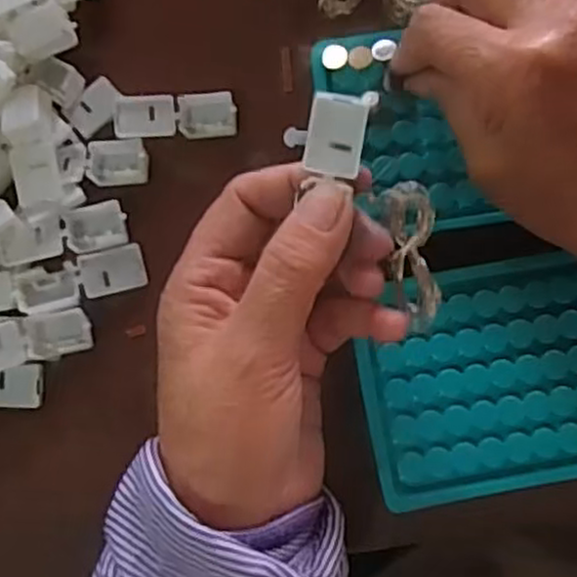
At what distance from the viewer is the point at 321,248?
0.793 feet

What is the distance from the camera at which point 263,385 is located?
0.235m

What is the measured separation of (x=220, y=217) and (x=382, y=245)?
0.199 feet

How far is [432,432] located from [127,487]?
13.2 centimetres

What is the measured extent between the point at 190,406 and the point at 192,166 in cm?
14.0

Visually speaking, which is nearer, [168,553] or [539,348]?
[168,553]

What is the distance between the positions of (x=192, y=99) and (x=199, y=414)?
0.539ft

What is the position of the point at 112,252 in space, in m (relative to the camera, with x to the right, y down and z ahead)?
(-0.080, -0.017, 0.337)

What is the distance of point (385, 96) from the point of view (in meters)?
0.325

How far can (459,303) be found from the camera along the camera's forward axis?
1.053 ft

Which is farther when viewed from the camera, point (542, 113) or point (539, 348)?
point (539, 348)

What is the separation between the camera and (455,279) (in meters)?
0.323

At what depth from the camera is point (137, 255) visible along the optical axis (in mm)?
338

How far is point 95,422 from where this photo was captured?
33.7 centimetres

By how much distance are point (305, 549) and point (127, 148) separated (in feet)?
0.638

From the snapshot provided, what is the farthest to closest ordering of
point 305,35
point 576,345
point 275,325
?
point 305,35, point 576,345, point 275,325

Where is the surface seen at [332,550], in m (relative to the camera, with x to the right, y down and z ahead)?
(0.016, 0.093, 0.263)

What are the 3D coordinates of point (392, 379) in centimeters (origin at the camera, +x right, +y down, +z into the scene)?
(4.6, 4.0, 31.8)

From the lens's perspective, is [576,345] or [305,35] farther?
[305,35]

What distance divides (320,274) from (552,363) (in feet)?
0.422

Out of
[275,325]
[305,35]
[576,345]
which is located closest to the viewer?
[275,325]

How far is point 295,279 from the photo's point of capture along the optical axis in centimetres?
23.7

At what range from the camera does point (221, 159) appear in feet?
1.131
